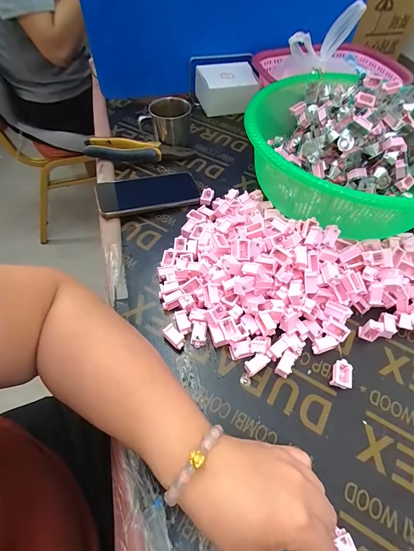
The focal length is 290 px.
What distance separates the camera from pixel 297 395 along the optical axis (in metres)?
0.320

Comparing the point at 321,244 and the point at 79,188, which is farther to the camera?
the point at 79,188

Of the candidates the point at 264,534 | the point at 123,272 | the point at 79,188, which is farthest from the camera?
the point at 79,188

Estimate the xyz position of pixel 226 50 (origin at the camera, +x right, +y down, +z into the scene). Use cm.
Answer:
(4.3, -49.5, 63.8)

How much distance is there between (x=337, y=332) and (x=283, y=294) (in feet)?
0.258

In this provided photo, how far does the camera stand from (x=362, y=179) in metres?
0.451

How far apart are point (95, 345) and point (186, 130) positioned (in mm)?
455

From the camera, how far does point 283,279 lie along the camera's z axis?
1.138ft

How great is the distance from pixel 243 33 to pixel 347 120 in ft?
1.225

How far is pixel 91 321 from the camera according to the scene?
0.290m

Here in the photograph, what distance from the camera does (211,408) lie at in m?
0.310

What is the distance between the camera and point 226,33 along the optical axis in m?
0.588

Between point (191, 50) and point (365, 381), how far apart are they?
627mm

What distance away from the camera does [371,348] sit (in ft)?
1.169

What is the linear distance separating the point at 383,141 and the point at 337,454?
42.3cm

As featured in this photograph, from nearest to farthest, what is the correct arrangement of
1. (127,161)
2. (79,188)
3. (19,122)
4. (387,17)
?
(127,161), (387,17), (19,122), (79,188)

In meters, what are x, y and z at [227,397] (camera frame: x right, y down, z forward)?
(0.022, 0.133, 0.317)

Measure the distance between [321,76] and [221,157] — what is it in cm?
21.5

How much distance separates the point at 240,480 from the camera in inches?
8.39

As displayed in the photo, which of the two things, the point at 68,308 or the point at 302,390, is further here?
the point at 302,390

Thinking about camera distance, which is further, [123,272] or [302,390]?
[123,272]

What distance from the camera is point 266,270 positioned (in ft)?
1.120

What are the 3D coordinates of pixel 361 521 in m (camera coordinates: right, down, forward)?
(0.138, 0.222, 0.261)
